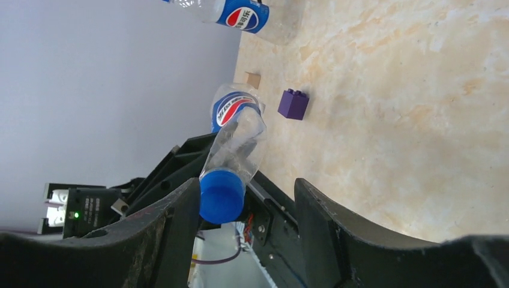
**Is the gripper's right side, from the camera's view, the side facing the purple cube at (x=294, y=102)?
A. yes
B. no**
A

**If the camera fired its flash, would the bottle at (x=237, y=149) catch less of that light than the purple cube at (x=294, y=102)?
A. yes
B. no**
B

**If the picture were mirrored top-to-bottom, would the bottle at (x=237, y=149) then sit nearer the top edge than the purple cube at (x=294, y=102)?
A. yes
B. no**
A

